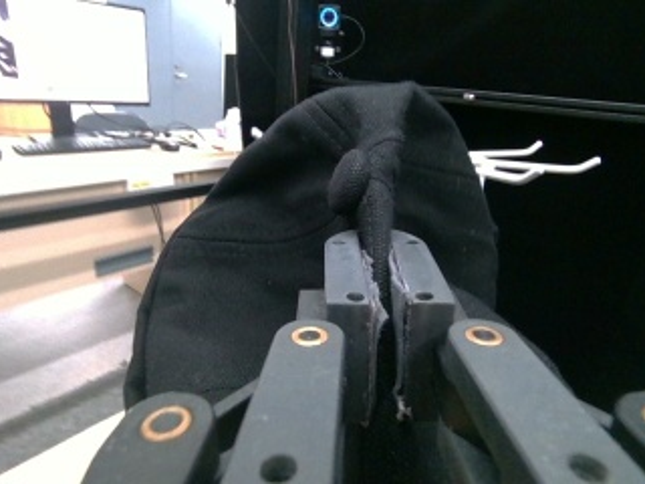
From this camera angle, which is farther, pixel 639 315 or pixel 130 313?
pixel 130 313

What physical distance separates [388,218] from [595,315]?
1198mm

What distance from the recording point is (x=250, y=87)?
53.62 inches

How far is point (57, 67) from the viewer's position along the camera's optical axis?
152.9 centimetres

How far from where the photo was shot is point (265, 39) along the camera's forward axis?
53.03 inches

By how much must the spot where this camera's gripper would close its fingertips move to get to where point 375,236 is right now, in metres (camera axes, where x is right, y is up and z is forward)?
(0.003, 0.009, 0.001)

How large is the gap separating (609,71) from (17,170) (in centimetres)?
161.3

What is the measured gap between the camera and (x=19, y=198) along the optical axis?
3.943 feet

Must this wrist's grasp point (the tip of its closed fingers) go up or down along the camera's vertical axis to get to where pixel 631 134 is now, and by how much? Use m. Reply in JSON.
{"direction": "up", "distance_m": 0.254}

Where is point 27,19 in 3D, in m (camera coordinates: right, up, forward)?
(-0.963, 0.727, 1.426)

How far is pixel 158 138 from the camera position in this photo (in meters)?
1.845

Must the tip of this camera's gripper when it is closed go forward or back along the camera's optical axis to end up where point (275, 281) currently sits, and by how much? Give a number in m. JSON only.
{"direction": "forward", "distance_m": 0.050}

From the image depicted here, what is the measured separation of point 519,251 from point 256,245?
1168mm

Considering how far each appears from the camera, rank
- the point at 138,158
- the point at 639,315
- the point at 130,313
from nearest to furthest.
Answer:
the point at 639,315
the point at 138,158
the point at 130,313

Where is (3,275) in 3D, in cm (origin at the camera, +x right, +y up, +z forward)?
(-93.4, -9.7, 127.9)

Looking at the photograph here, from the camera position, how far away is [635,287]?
1023mm

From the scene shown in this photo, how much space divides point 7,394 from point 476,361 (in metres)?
1.763

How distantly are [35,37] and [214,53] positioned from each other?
3200 mm

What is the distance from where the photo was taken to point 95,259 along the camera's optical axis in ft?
4.866

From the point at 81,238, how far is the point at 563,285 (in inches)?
57.13

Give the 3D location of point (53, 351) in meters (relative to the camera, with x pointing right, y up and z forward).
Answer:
(-1.002, -0.409, 1.629)

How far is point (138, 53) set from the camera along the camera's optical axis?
1.733 m

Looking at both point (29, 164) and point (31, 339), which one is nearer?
point (29, 164)

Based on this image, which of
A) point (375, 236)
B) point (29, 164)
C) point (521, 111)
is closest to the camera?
point (375, 236)

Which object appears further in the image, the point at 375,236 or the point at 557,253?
the point at 557,253

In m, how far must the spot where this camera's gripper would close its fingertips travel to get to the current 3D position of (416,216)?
0.060

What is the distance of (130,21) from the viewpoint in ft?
5.488
